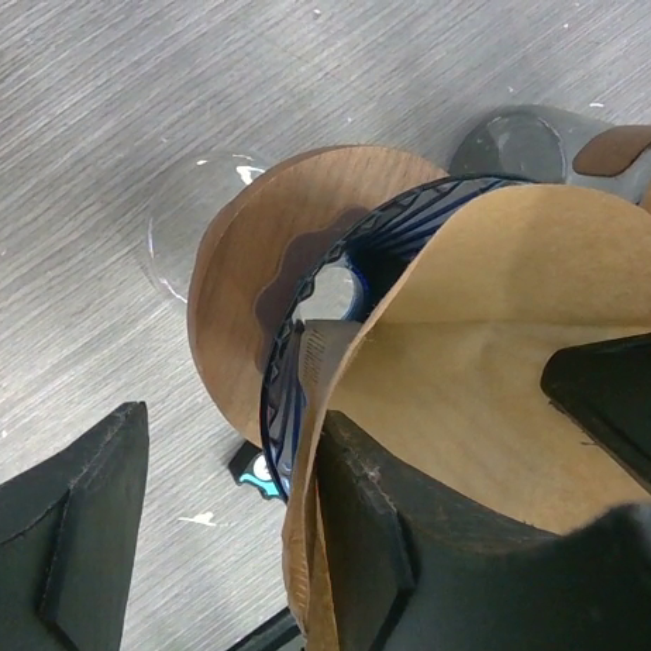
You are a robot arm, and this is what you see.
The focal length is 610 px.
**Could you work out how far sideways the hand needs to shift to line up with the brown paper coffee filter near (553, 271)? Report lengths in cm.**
7 cm to the right

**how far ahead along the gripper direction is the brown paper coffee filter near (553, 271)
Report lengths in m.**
0.02 m

